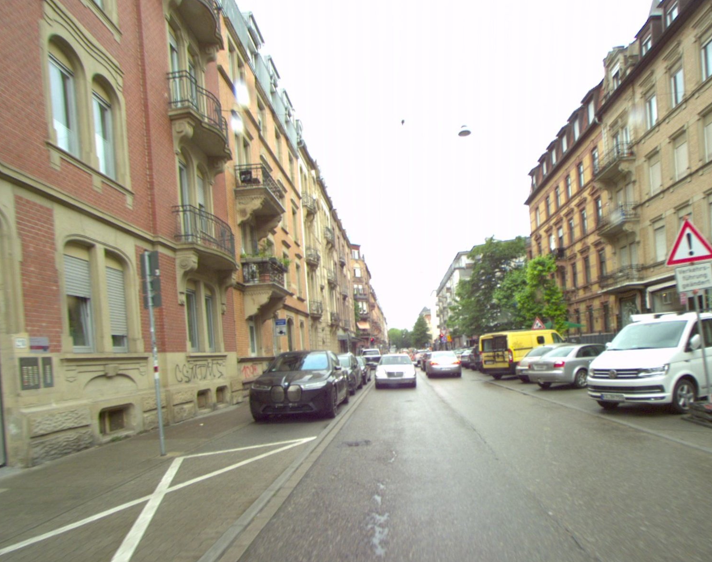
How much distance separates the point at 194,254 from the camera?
1188 centimetres

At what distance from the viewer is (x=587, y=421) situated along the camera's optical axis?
27.2ft

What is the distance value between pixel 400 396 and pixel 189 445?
8571mm

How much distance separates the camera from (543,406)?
35.6ft

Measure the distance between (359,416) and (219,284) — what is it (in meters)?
6.40

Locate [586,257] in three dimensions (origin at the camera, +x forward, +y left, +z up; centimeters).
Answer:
(3173, -1748, 173)

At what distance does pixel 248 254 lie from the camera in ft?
58.5

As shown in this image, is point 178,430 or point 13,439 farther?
point 178,430

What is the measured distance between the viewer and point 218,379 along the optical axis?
1334 cm

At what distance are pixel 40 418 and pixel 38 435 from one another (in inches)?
11.8

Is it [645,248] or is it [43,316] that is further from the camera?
[645,248]

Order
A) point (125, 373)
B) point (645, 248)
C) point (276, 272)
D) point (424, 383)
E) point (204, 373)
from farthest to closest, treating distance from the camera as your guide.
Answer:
1. point (645, 248)
2. point (424, 383)
3. point (276, 272)
4. point (204, 373)
5. point (125, 373)

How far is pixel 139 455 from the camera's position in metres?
7.75

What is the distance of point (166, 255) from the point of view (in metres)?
11.5

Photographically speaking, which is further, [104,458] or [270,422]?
[270,422]

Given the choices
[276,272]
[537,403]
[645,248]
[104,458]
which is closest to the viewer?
[104,458]

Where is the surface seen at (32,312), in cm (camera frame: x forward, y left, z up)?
(743, 503, -56)

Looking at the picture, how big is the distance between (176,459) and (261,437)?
194 centimetres

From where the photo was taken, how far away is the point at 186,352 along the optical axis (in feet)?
38.5

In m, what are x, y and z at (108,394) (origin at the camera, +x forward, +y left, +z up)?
(8.80, 4.78, -2.26)

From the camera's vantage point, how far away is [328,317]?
3511cm

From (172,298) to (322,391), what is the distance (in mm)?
4626

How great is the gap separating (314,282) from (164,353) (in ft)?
69.0
